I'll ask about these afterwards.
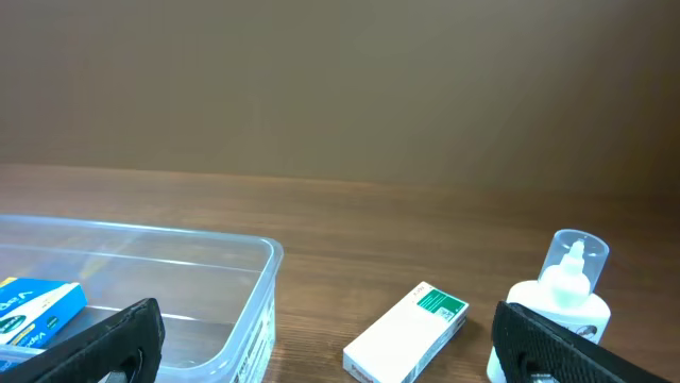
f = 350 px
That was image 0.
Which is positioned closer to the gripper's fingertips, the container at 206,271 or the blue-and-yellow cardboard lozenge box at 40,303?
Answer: The container.
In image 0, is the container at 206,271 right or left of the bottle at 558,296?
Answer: Left.
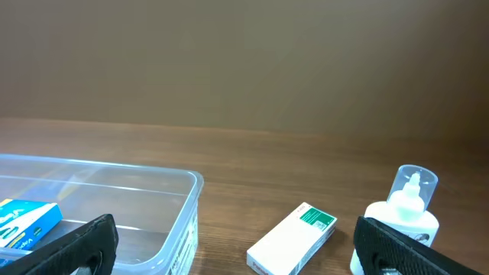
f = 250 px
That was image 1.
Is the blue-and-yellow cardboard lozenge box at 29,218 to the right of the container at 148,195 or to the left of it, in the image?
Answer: Left.
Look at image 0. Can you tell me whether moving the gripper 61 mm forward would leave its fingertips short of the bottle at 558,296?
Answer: Yes.
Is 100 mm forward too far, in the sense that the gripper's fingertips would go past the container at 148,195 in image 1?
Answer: No.
